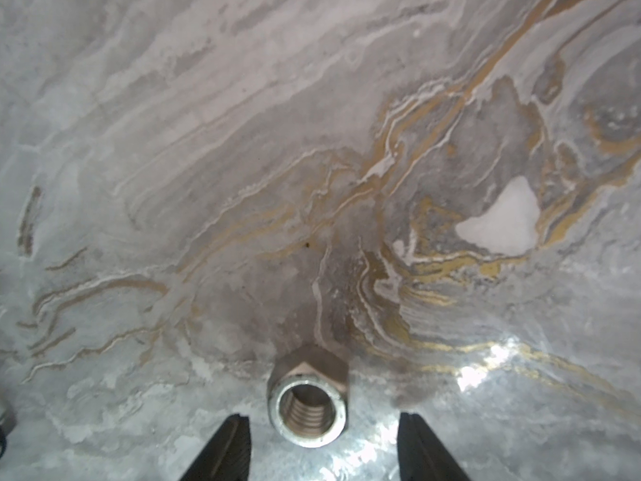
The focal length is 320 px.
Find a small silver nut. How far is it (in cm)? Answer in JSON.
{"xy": [311, 426], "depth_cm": 10.0}
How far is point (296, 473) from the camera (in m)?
0.115
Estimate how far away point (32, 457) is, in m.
0.129
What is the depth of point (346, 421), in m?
0.104
